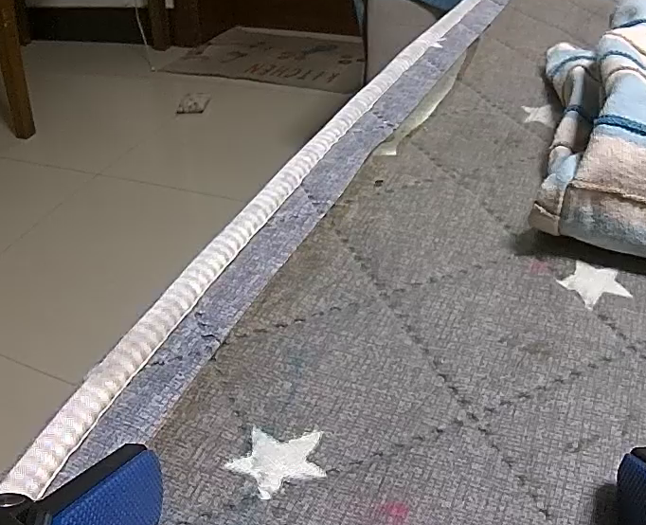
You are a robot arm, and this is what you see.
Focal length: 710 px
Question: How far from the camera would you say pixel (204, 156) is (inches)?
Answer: 69.7 inches

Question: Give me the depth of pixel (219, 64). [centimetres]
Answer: 227.1 centimetres

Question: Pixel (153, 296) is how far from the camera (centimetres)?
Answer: 135.0 centimetres

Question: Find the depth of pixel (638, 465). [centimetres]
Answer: 11.6 centimetres

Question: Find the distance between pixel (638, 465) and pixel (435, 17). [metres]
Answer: 1.172 metres

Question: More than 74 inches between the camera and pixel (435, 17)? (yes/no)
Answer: no

